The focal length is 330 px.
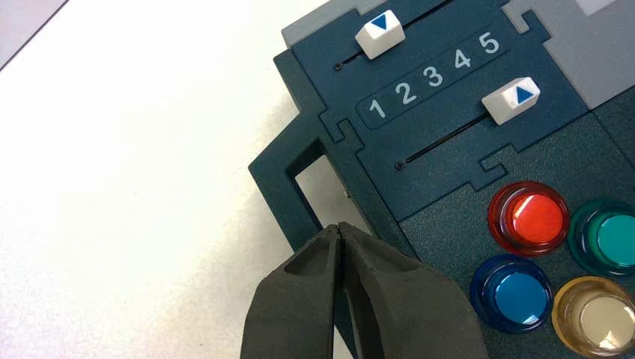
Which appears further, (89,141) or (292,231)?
(89,141)

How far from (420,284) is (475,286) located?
7.7cm

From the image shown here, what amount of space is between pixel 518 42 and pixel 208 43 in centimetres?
20.9

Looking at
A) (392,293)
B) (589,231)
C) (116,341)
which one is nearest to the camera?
(392,293)

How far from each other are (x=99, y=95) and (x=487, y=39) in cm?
27.2

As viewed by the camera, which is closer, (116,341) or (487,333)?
(487,333)

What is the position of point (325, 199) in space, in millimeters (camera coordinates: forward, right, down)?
(235, 6, 13)

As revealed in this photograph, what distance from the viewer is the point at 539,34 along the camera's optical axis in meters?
0.151

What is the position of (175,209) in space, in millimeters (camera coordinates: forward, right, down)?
(238, -104, 22)

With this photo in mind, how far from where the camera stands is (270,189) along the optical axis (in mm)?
155

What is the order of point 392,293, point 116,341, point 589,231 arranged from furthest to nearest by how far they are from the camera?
point 116,341 > point 589,231 > point 392,293

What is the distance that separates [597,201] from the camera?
0.140m

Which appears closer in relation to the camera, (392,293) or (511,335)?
(392,293)

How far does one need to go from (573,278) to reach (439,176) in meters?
0.071

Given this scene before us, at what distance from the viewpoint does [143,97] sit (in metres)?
0.250

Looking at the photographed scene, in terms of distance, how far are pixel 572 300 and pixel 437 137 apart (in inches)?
3.48

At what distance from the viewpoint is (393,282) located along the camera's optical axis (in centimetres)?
8.3

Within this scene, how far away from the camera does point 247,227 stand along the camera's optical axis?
0.236m

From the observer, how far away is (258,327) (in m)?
0.070

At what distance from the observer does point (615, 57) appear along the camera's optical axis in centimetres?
14.7

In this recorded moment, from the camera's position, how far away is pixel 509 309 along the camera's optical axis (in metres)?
0.132

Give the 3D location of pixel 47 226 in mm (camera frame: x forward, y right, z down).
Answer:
(246, -207, 35)

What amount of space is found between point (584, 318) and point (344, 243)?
104mm
